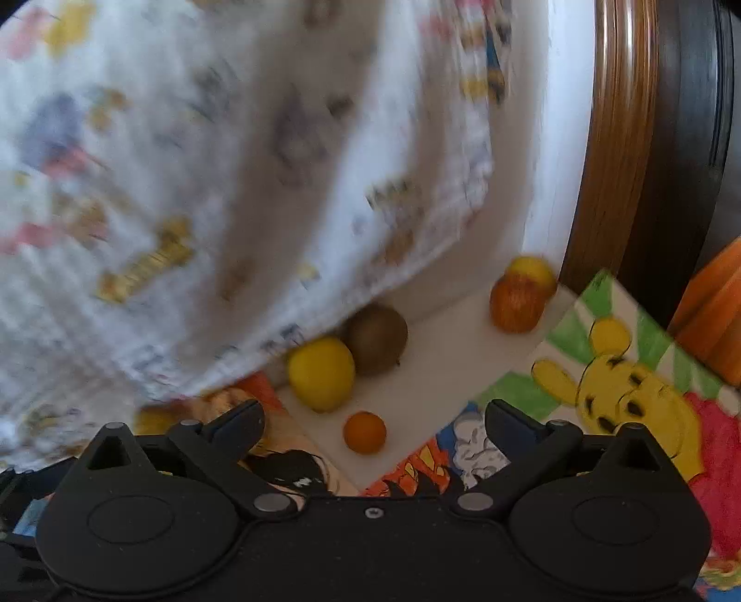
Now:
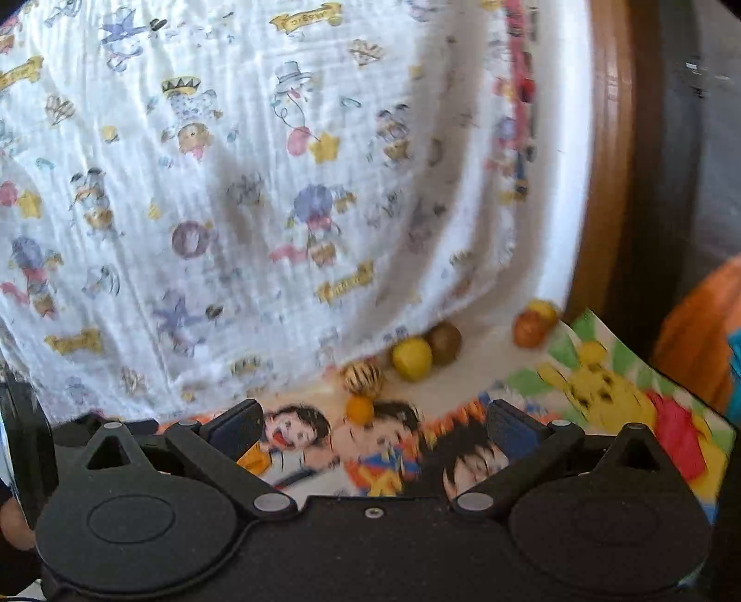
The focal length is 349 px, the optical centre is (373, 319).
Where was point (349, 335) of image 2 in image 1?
[183, 352]
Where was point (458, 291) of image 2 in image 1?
[390, 253]
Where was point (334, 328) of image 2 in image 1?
[150, 346]
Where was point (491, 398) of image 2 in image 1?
[457, 438]
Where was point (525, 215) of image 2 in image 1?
[501, 130]
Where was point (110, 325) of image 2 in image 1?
out of view
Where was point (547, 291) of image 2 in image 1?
[539, 246]
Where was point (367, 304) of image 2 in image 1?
[199, 298]
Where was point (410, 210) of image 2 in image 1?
[262, 107]
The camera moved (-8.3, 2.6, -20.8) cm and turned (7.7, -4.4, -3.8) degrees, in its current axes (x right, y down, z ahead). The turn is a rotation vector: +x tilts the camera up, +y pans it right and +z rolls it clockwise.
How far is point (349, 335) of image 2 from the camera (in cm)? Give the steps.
Same point in image 1: (183, 352)
Lens distortion: too large to triangulate
Depth ≈ 42.6 cm
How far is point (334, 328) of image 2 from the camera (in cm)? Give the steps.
Same point in image 1: (150, 346)
Lens distortion: too large to triangulate
Depth ≈ 40.5 cm
